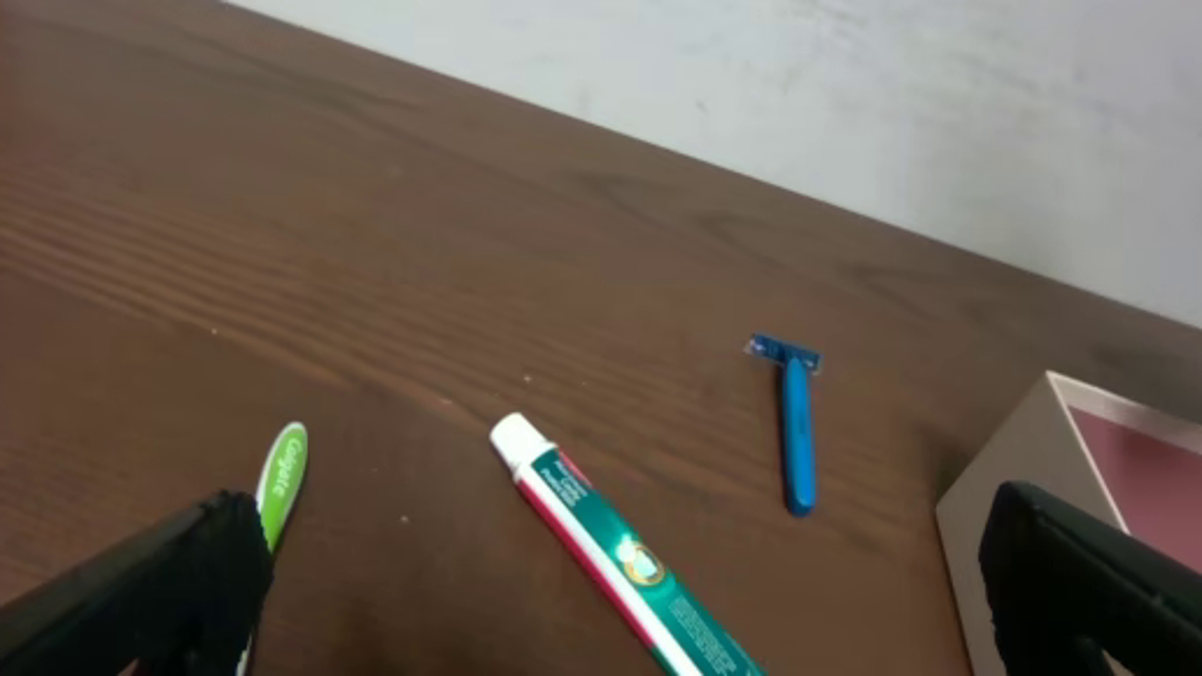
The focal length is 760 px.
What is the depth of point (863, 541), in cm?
32.9
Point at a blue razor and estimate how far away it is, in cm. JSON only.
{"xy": [800, 360], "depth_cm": 40.3}
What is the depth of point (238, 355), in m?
0.312
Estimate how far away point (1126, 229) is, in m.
0.600
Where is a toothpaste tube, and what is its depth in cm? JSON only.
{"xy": [676, 628], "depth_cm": 25.2}
